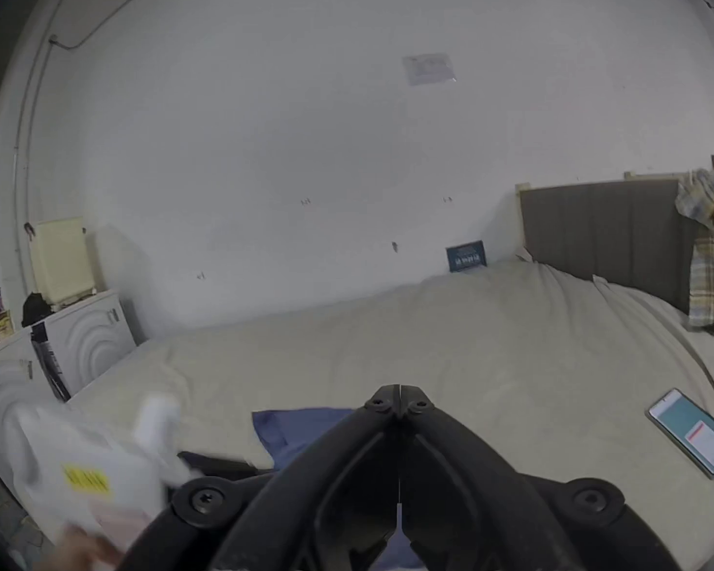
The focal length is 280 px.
<question>How far away does the spot at x=381, y=228 sit from the point where this was shot (millimetres)? Answer in JSON.</question>
<answer>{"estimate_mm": 1165}</answer>
<question>Depth reading at the spot at x=222, y=427 (millimetres)? Answer in JSON.</question>
<answer>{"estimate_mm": 493}</answer>
<question>I'd like the distance from the camera to the spot at x=263, y=254. (in millimetres) Answer in JSON.</question>
<answer>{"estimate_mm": 1232}</answer>
<question>please estimate depth for the spot at x=388, y=115
(in millimetres) Answer in JSON.</question>
<answer>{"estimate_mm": 1039}</answer>
<question>Next: the spot at x=255, y=344 or the spot at x=620, y=221, which is closer to the camera? Answer in JSON.</question>
<answer>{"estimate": "spot at x=620, y=221"}</answer>
